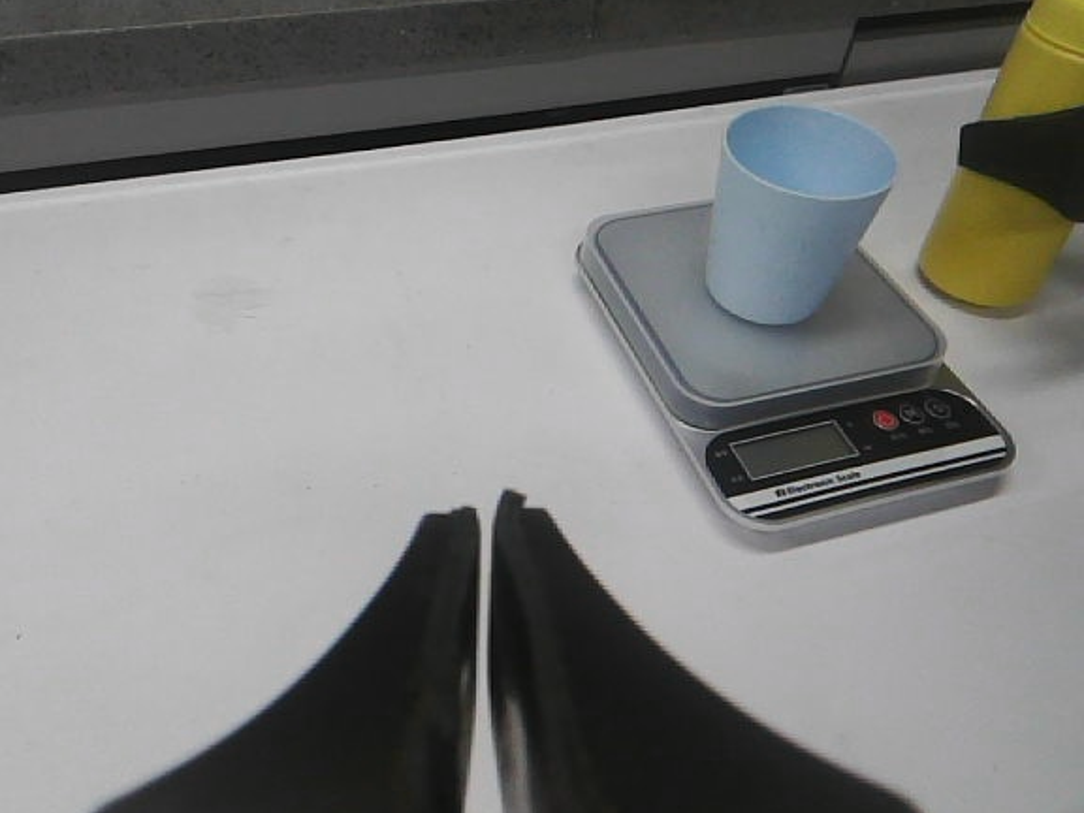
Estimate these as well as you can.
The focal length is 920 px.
Can you estimate how long the cup at (806, 177) is?
It's 3.9 inches long.
how wide the cup at (806, 177) is?
Approximately 2.5 inches.
distance from camera to the yellow bottle at (994, 239)?
19.1 inches or so.
